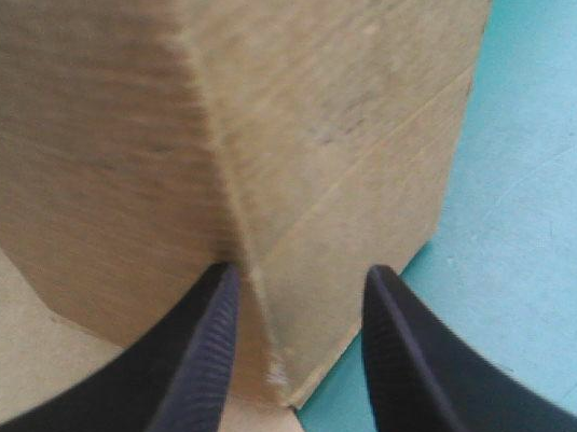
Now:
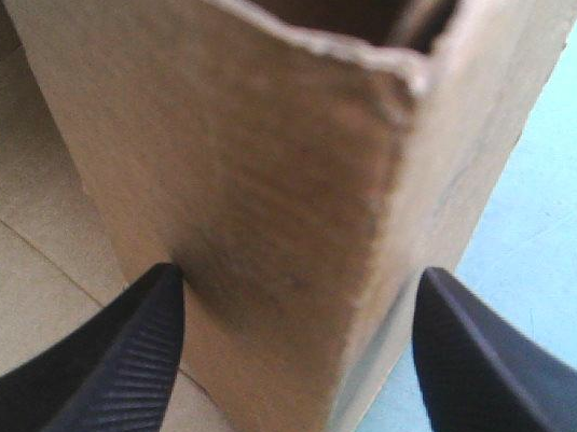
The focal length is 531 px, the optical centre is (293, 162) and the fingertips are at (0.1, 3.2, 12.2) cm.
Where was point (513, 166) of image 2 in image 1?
[536, 90]
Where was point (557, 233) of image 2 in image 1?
out of view
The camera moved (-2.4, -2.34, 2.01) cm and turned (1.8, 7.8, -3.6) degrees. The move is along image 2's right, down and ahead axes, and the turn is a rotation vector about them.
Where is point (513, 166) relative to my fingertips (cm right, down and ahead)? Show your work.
Match in image 1: (536, 90)
Lens distortion: small
Corrected for the turn = (536, 90) rotated by (-1.8, -7.8, 3.6) degrees = (456, 122)
Parallax in x = 456 - 513 = -57 px
Pixels from centre = 456 - 293 = 163 px
Depth = (focal length * move right - pixels from centre * move ahead) / parallax = (531 * (-2.4) - 163 * 2.01) / (-57) = (-1274.4 - 327.63) / (-57) = -1602.03 / (-57) = 28.1 cm
Right of the camera = (x - centre x) * depth / focal length = (513 - 293) * 28.1 / 531 = 11.6 cm
Down from the camera = (y - centre y) * depth / focal length = (166 - 162) * 28.1 / 531 = 0.2 cm
Offset = (right, down, depth) - fingertips = (11.6, 0.2, 28.1) - (0.1, 3.2, 12.2) = (11.5, -3.0, 15.9) cm
Would closing now pinch that exact spot? no
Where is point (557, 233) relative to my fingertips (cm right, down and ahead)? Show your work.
Match in image 1: out of view, so can't triangulate
Depth ~ 25.9 cm
Right of the camera ~ 12.7 cm
Down from the camera ~ 3.4 cm
Offset = (right, down, depth) - fingertips = (12.7, 3.4, 25.9) - (0.1, 3.2, 12.2) = (12.6, 0.2, 13.7) cm
Would closing now pinch that exact spot? no
